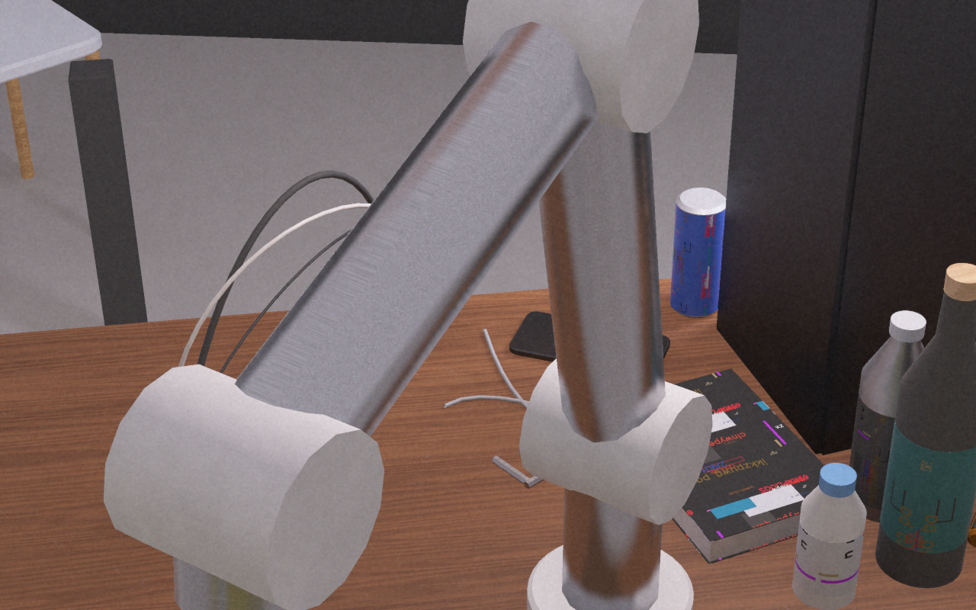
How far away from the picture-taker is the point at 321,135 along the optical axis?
3.994 meters

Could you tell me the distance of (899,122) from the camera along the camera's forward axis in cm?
154.9

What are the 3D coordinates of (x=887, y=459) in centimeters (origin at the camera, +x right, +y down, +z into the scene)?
(35.5, 13.7, 161.1)

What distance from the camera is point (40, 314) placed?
11.186 ft

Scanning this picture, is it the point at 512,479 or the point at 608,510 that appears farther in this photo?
the point at 512,479

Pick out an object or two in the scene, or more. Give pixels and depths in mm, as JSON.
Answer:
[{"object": "hex key", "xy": [516, 473], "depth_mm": 1704}]

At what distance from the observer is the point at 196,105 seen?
4.116 m

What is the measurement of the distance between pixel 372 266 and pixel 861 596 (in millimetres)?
707

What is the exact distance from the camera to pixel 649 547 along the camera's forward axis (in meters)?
1.467

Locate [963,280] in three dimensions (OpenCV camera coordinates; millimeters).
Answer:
(376, -20, 1435)

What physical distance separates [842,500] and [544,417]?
278 millimetres

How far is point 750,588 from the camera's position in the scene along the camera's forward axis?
1.580 meters

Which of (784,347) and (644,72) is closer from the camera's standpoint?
(644,72)

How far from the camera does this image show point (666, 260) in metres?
3.554

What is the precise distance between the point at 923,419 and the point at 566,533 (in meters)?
0.308

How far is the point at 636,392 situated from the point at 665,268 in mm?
2189

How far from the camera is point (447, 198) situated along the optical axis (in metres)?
1.072

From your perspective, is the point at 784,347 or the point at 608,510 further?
the point at 784,347
